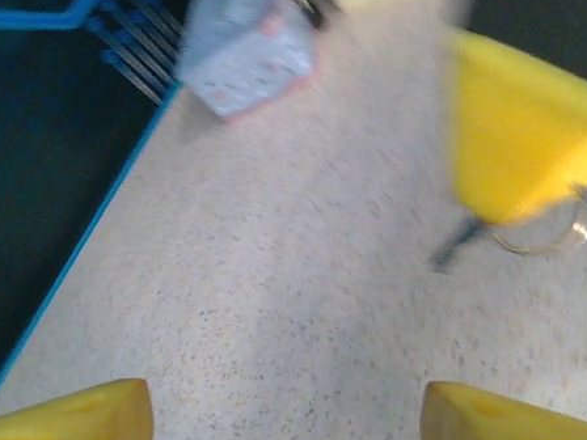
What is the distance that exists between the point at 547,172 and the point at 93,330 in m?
0.489

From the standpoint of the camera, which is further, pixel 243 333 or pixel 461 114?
pixel 243 333

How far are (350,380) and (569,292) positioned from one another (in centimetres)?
13.4

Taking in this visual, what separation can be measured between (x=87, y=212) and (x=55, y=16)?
0.801ft

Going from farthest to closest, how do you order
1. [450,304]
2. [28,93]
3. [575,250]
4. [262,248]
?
[28,93]
[262,248]
[450,304]
[575,250]

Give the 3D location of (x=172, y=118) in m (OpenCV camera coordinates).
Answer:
(-0.157, -0.131, 0.656)

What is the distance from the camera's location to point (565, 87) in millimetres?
83

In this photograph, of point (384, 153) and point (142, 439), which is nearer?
point (142, 439)

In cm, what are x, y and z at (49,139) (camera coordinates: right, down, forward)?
(-29.9, -9.9, 61.3)

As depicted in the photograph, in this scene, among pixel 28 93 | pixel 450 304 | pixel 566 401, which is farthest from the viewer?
pixel 28 93

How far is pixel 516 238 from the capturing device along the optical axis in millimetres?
307

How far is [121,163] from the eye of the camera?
684 millimetres

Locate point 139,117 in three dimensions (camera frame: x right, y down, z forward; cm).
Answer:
(-21.4, -14.3, 70.1)

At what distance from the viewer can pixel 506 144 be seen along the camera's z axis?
97mm

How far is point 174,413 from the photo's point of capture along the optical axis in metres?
0.382

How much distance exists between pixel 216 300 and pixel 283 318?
0.249ft

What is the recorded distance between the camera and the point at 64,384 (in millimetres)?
477

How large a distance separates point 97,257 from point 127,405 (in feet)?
1.731

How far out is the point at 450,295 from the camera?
31.1cm

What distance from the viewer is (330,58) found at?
523 millimetres

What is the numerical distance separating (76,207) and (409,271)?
1.539 feet

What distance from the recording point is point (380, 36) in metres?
0.496

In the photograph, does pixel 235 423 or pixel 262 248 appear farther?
pixel 262 248
